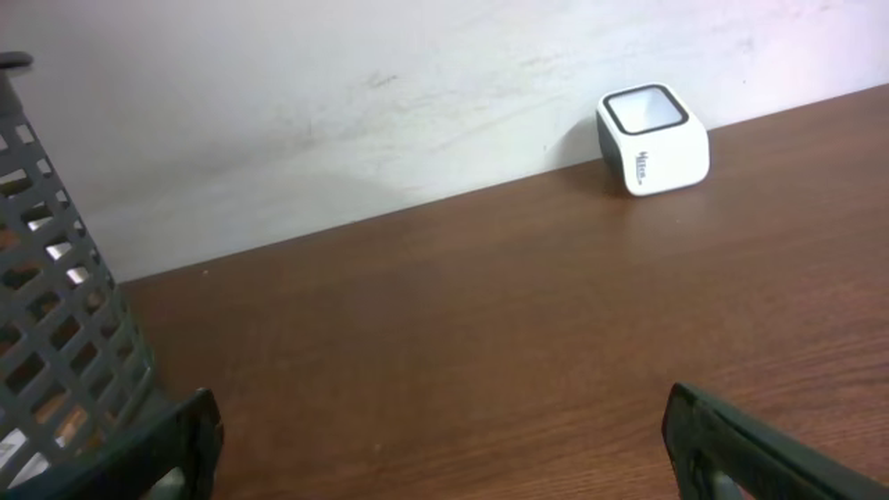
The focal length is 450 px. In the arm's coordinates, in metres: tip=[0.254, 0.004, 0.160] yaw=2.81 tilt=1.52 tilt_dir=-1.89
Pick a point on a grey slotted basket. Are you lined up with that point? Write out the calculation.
Grey slotted basket: at (75, 354)
Where the gripper would land if lowered straight down: below the picture
Gap right in the picture: about -0.279 m
Gap up in the picture: about 0.165 m
Picture right, in the arm's axes = (cos(yaw), sin(yaw)) = (cos(2.81), sin(2.81)) = (-0.946, 0.326)
Picture up, in the arm's axes = (-sin(yaw), cos(yaw)) = (-0.326, -0.946)
Move = gap right * picture right + gap up * picture up = -0.279 * (-0.946, 0.326) + 0.165 * (-0.326, -0.946) = (0.210, -0.247) m
Goal = tip + move = (0.254, 0.004) + (0.210, -0.247) = (0.464, -0.243) m
Distance to move = sqrt(0.210^2 + (-0.247)^2) = 0.324 m
Lined up (within 0.02 m)? 0.324 >= 0.02, so no
